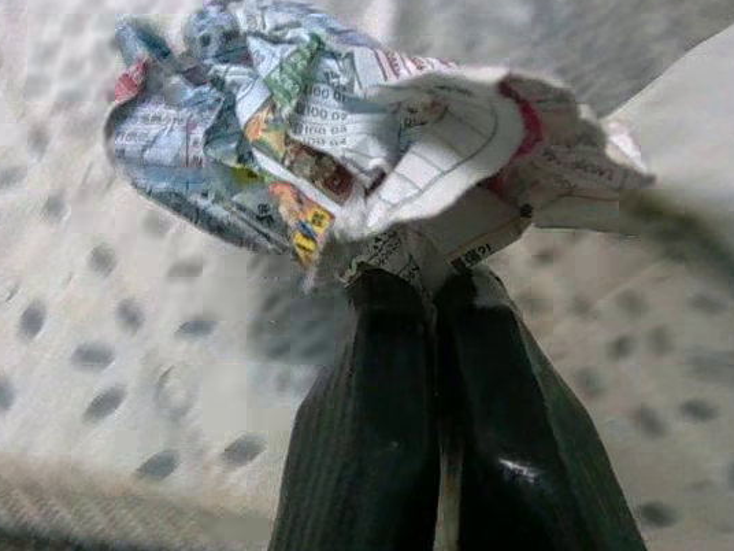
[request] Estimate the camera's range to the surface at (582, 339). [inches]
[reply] 5.5 inches
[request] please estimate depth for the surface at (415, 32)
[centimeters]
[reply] 20.0 centimeters
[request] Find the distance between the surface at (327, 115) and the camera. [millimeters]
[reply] 80 millimeters
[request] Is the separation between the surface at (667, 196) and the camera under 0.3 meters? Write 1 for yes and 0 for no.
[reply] 1
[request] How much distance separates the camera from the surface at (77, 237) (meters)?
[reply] 0.133 meters
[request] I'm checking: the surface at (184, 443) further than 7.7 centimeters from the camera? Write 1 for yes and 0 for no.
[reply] 1
